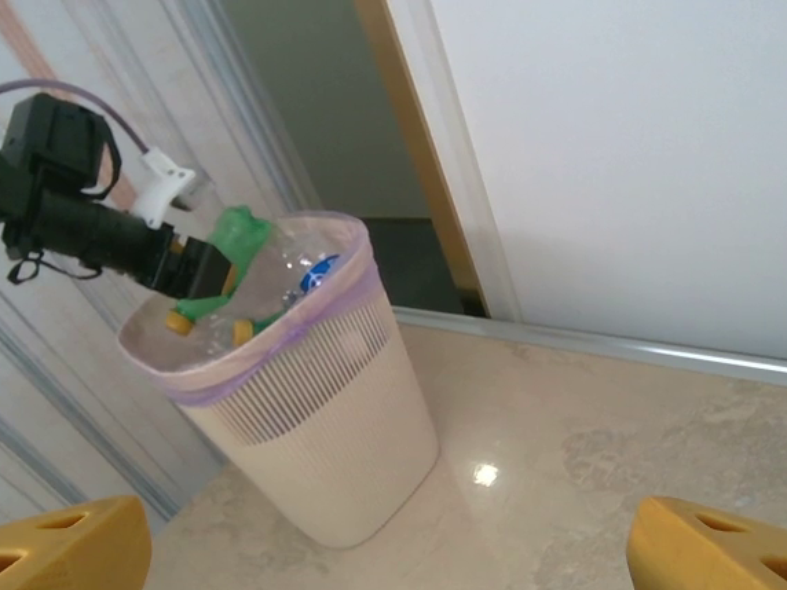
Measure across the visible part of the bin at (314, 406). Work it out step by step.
Actual span ≈ 22.1 cm
Opposite edges: (224, 453), (384, 294)
Span in the image = √((384 − 224)² + (453 − 294)²) = 226 px
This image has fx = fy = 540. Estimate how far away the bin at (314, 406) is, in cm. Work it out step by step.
Distance from the camera = focal length × actual span / span in the image = 540 × 22.1 / 226 = 52.8 cm
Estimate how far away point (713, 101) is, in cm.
52.8
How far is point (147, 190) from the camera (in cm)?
53.3
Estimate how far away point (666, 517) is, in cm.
8.3
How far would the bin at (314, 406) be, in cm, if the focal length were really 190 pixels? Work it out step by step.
Distance from the camera = focal length × actual span / span in the image = 190 × 22.1 / 226 = 18.6 cm
